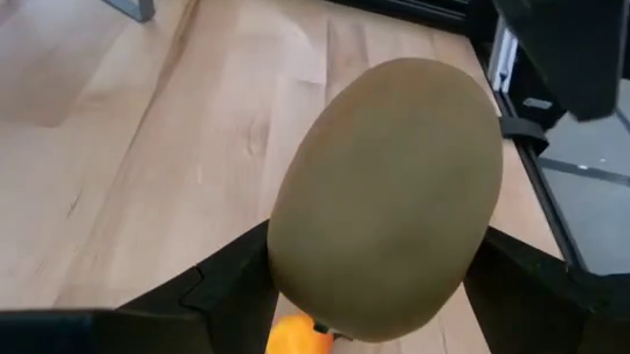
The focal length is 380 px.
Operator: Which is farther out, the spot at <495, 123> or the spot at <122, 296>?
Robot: spot at <122, 296>
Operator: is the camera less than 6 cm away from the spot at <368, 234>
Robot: no
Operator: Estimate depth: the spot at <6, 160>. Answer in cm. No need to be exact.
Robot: 24
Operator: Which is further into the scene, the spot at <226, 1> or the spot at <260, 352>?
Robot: spot at <226, 1>
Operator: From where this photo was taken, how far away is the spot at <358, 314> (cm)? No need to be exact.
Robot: 8
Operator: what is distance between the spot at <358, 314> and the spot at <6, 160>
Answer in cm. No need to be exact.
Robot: 25
